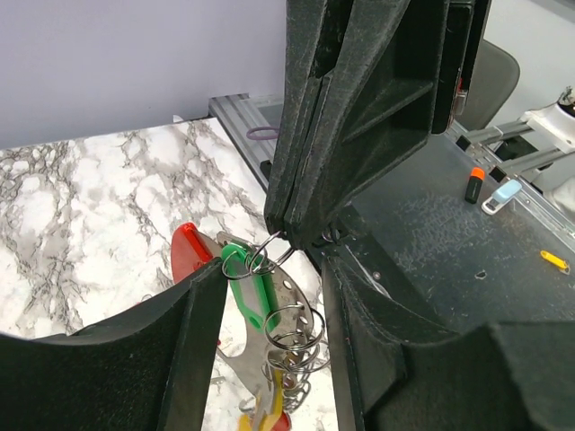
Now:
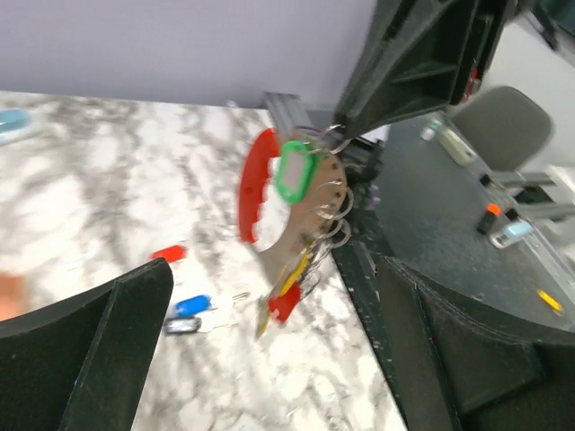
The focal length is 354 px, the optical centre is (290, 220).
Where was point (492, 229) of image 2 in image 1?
[480, 195]
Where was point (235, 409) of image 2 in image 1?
out of view
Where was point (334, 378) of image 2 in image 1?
hidden
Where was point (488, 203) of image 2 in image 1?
[470, 167]
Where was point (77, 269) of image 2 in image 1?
hidden
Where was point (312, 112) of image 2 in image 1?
[265, 109]
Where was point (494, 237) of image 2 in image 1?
[484, 203]
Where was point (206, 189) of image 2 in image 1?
[161, 226]
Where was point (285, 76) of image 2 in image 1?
[227, 76]
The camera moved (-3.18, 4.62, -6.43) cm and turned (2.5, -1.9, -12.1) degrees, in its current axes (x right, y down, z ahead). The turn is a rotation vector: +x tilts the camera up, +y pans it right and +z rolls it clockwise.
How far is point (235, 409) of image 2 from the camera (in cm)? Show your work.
In image 1: out of view, so can't triangulate
Depth by eye: about 40.7 cm
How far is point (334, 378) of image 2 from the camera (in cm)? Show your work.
In image 1: hidden, so can't triangulate
Depth by eye: about 46.7 cm
